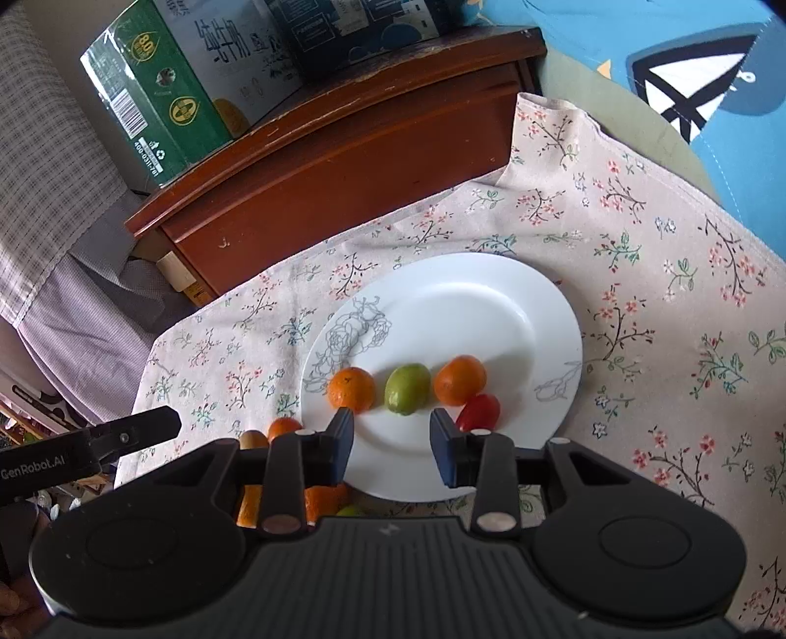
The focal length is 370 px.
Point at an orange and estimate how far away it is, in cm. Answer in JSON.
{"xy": [460, 380], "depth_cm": 21.0}
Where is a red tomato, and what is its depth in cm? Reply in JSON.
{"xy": [481, 411], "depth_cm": 20.2}
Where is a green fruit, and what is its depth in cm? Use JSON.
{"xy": [407, 385], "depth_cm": 22.9}
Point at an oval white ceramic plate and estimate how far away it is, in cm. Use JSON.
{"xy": [492, 309], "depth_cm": 26.9}
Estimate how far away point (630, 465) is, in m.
0.16
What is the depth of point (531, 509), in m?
0.17
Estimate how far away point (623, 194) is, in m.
0.22
